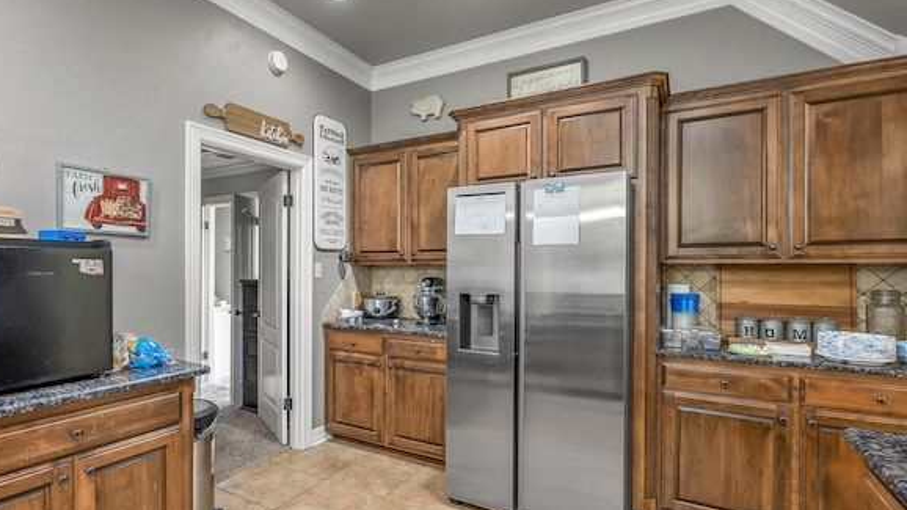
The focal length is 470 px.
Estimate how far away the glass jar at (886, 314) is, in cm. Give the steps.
Endpoints: (886, 288), (886, 335)
Real size: about 23.0 cm
Size in pixels = 335 - 288 = 47 px
Depth = focal length * real size / size in pixels = 470 * 23.0 / 47 = 230.0 cm
